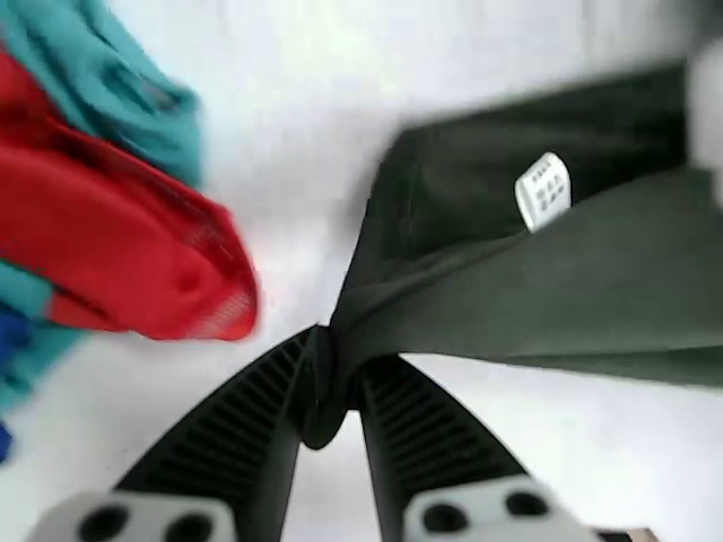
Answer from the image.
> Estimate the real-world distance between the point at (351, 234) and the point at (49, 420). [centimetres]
17
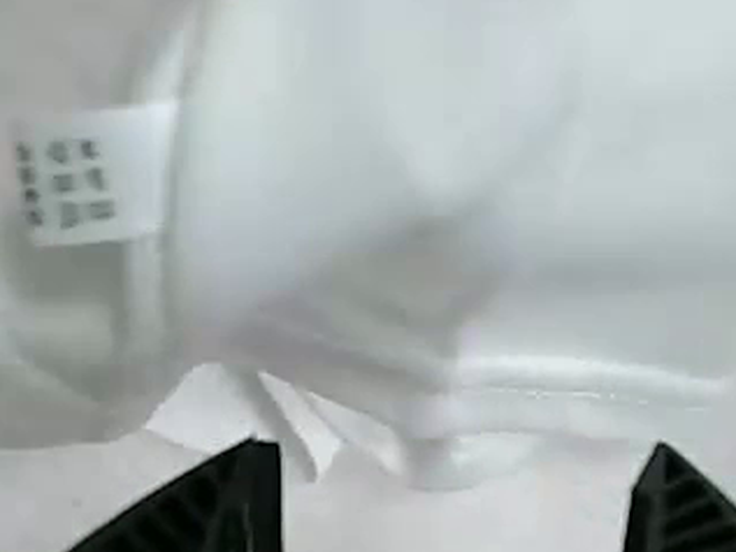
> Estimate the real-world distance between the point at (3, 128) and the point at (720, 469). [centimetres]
14
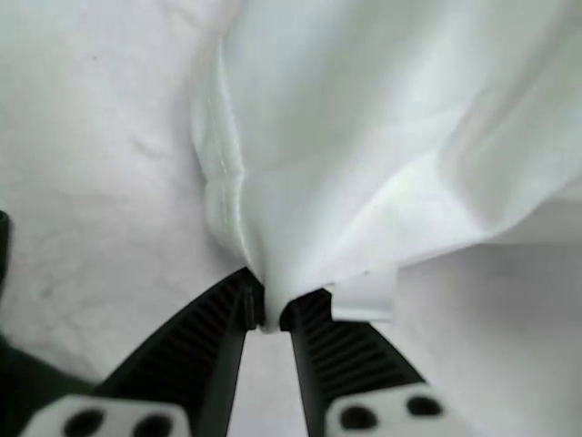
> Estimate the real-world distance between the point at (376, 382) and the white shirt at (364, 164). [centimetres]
7
